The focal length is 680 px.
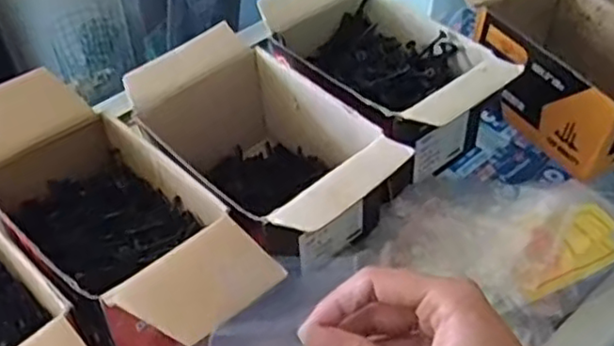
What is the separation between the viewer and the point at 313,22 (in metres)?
0.479

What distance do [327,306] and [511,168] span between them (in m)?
0.324

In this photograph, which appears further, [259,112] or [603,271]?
[259,112]

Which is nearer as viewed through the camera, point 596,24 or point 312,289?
point 312,289

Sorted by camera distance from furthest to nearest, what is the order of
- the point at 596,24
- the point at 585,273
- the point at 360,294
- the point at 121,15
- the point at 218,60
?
1. the point at 121,15
2. the point at 596,24
3. the point at 218,60
4. the point at 585,273
5. the point at 360,294

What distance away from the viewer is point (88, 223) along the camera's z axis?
0.394 meters

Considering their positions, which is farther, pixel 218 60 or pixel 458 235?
pixel 218 60

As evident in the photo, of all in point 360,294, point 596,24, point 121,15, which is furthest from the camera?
point 121,15

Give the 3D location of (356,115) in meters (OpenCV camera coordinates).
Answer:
(0.028, -0.033, 0.387)

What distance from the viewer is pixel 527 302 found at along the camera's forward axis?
0.372 metres

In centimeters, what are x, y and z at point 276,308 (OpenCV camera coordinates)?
(-1.7, 7.6, 37.4)

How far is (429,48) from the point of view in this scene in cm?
46.2

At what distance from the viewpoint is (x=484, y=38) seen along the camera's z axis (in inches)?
19.54

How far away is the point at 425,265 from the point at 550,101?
15.6cm

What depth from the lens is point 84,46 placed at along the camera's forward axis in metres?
0.986

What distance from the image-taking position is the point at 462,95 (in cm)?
39.4

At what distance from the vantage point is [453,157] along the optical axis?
1.513ft

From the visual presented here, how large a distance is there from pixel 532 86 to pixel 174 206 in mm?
257

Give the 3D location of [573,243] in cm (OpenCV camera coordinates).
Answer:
(15.2, 4.1, 38.2)

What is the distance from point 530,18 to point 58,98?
14.38 inches

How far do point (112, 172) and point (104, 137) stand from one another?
22 mm

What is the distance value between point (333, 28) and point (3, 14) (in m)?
0.933

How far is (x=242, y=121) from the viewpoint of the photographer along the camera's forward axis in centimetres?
47.2
